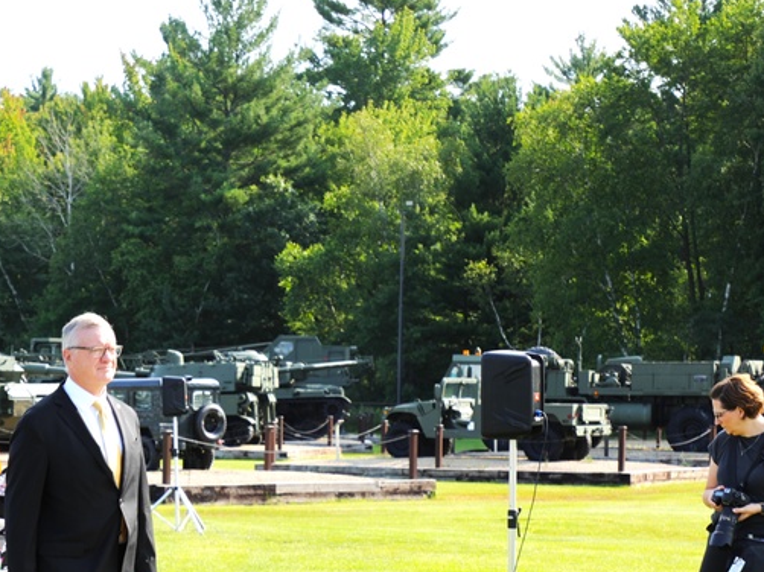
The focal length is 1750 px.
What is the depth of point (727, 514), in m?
8.570
